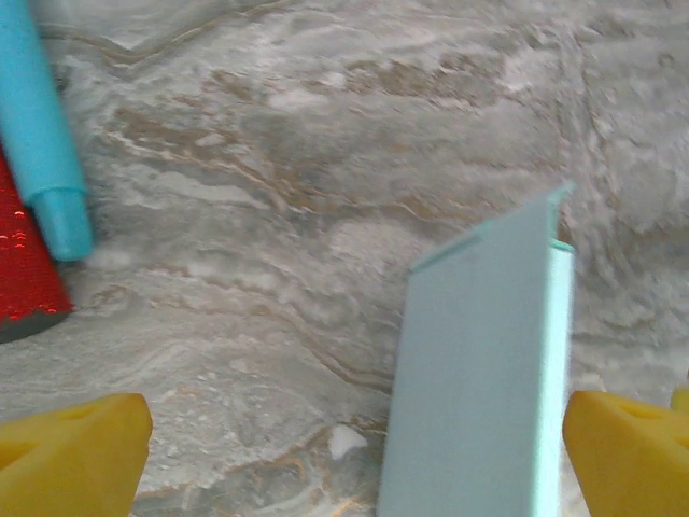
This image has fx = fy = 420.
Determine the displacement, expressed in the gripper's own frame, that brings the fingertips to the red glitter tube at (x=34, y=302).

left: 0.161 meters, down: 0.038 meters, forward: 0.109 meters

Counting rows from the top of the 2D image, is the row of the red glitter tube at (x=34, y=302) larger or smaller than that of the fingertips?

smaller

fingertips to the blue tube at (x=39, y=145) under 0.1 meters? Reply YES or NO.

NO

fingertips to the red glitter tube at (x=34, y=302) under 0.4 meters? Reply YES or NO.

YES

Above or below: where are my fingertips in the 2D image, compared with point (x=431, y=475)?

above

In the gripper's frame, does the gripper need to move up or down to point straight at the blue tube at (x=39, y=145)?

up

